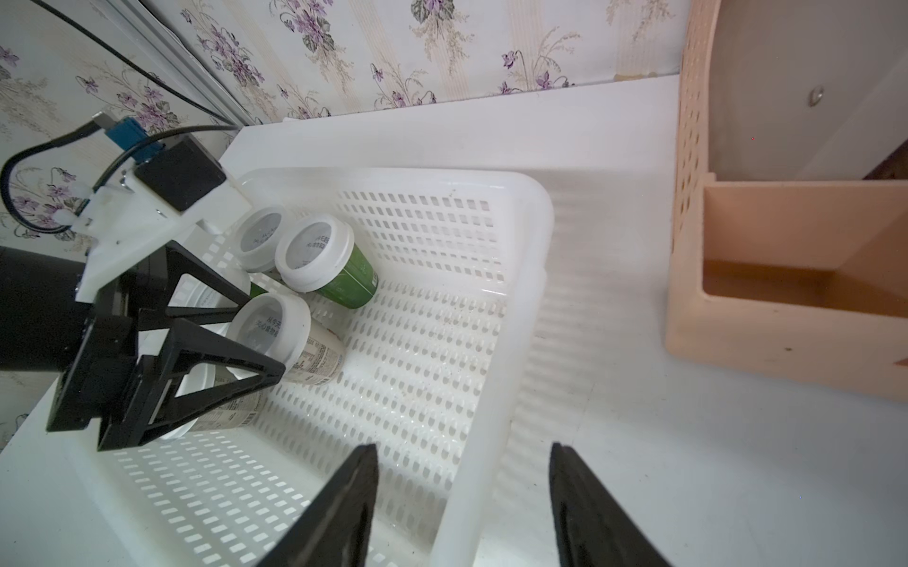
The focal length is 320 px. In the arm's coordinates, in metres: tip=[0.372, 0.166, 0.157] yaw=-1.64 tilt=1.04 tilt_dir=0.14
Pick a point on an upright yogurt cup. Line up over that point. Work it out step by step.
Upright yogurt cup: at (275, 323)
Where the gripper would land: (498, 469)
Error right in the image ≈ -0.184 m
Error up in the image ≈ 0.099 m
Image right, in the arm's axes = (cos(yaw), sin(yaw)) = (cos(-1.64), sin(-1.64)) = (-0.069, -0.998)
Image up, in the arm's axes = (-sin(yaw), cos(yaw)) = (0.998, -0.069)
Move = error right × image right + error up × image up = -0.184 × (-0.069, -0.998) + 0.099 × (0.998, -0.069) = (0.111, 0.177) m
New position = tip + move = (0.372, 0.166) + (0.111, 0.177) = (0.483, 0.343) m
Length of the move = √(0.111² + 0.177²) = 0.209 m
Lined up already (within 0.02 m)? 0.209 ≥ 0.02, so no
